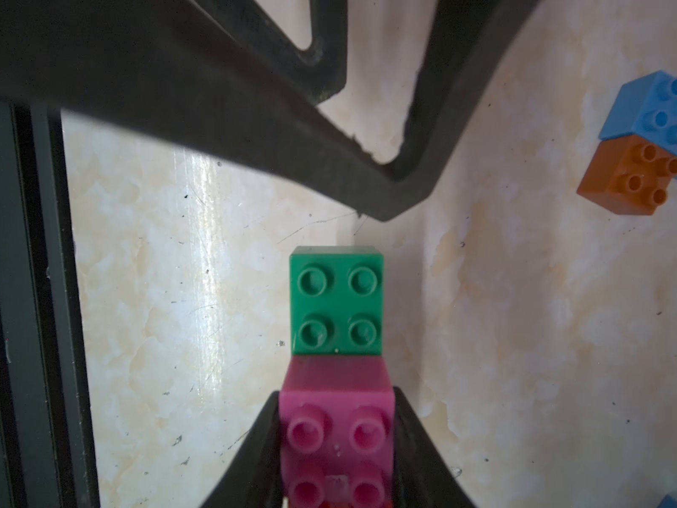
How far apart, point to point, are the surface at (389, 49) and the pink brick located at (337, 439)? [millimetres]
173

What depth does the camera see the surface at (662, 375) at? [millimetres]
192

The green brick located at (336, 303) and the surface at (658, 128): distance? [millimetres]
190

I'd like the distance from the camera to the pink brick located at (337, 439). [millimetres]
76

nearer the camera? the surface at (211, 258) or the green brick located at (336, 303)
green brick located at (336, 303)

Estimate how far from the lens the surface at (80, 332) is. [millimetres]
170

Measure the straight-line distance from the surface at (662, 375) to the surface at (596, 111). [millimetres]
169

